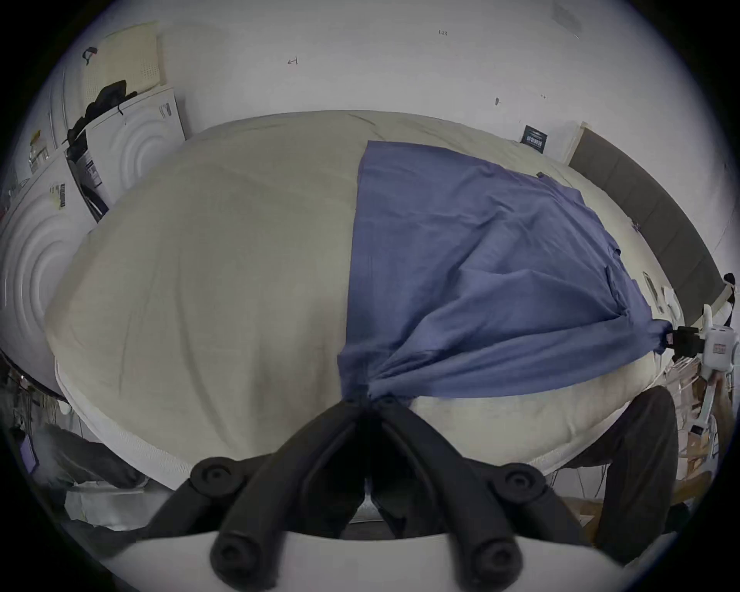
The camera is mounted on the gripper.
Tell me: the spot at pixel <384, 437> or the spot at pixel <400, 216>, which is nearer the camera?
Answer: spot at pixel <384, 437>
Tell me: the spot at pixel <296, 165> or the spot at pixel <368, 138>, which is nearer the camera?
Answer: spot at pixel <296, 165>
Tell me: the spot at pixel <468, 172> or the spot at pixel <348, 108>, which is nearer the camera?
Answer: spot at pixel <468, 172>
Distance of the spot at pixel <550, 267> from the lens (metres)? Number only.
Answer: 0.217
